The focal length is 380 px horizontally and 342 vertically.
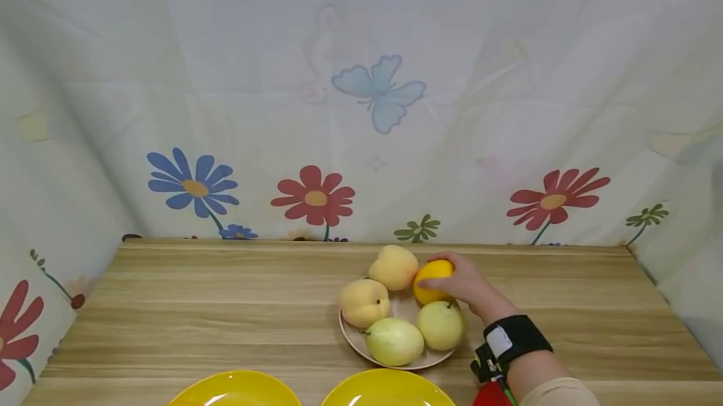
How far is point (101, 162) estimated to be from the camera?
638 mm

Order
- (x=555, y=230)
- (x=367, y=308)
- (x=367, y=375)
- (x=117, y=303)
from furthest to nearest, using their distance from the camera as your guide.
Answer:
(x=555, y=230) > (x=117, y=303) > (x=367, y=308) > (x=367, y=375)

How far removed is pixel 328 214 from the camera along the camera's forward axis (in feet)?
2.36

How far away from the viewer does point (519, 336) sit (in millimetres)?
434

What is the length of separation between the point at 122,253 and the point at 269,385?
17.15 inches

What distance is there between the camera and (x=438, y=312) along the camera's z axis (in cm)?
53.0

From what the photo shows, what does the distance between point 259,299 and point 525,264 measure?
49.2 cm

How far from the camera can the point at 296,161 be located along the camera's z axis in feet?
2.08

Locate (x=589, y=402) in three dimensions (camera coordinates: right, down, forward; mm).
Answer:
(224, 218, 363)

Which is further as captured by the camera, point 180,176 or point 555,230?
point 555,230

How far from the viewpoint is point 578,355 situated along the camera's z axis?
0.57 metres

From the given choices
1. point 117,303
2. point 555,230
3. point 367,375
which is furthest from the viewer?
point 555,230

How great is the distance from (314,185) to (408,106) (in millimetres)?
223

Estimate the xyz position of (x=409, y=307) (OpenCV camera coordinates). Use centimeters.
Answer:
(8.2, 19.8, 63.8)

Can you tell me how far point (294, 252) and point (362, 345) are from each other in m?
0.27

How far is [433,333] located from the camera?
0.53m

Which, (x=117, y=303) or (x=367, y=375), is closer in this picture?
(x=367, y=375)

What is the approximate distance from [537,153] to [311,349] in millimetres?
486

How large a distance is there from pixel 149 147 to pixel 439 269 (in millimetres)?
504

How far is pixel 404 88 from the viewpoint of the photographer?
0.53 meters

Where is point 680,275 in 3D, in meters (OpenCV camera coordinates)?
(0.545, 0.138, 0.652)

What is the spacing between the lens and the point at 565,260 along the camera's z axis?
28.96 inches

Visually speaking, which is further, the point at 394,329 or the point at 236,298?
the point at 236,298
